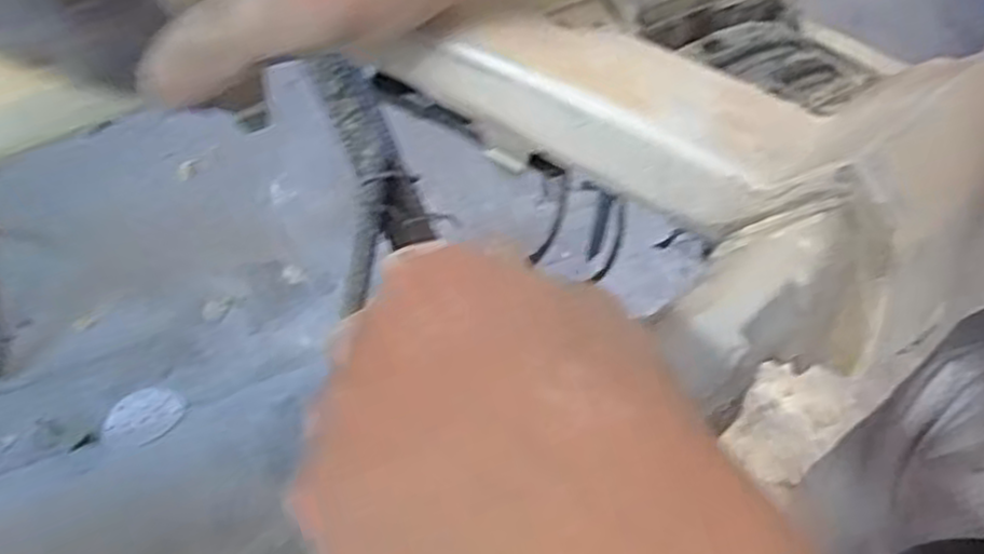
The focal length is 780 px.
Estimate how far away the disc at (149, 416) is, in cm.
141.0
